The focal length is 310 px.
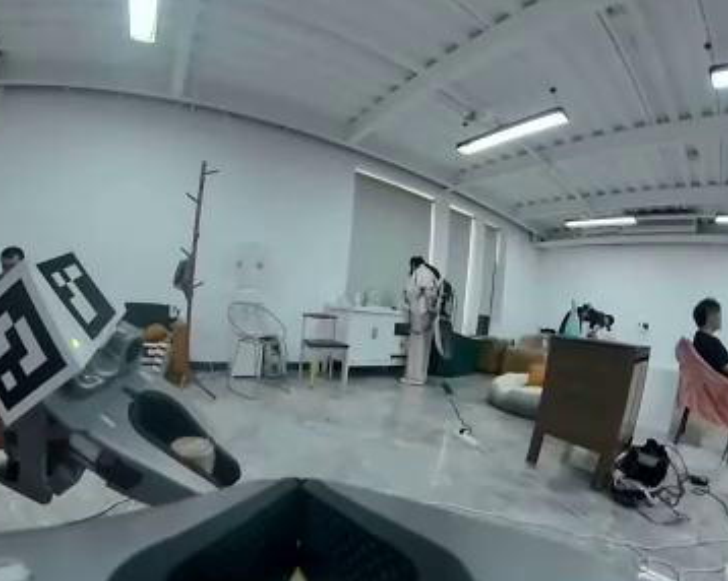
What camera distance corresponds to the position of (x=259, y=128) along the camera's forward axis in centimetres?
307.6

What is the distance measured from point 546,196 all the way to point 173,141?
17.553 ft

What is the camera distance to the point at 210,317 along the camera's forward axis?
9.120ft

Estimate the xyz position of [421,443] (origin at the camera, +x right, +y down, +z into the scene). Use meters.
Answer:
(0.384, 0.930, 1.757)

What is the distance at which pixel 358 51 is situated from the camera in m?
2.311

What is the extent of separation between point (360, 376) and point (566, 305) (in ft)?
14.964

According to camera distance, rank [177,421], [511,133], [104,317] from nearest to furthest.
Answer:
[104,317] < [177,421] < [511,133]

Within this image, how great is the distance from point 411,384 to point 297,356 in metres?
1.324

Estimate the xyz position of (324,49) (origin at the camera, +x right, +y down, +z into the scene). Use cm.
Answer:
(-24.7, -203.7, 227.2)

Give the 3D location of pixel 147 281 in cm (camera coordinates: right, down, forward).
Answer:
(-201.7, -13.8, 243.6)

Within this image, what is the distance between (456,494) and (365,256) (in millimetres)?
3039

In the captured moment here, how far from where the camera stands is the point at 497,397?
277.1 cm

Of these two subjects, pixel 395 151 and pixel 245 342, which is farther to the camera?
pixel 395 151

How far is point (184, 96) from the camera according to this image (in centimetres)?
243.2

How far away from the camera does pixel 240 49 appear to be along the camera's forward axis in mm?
2173

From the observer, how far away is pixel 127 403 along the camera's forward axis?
13.8cm

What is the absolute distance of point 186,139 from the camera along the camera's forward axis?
2.637 metres

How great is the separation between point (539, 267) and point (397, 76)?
5028mm

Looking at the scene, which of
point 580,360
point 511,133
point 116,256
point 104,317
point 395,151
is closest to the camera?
point 104,317

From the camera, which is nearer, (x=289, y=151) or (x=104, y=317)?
(x=104, y=317)

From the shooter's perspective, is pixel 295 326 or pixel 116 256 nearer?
pixel 116 256

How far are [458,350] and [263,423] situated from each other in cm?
294.8

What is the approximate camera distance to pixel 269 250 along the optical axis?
3143 mm
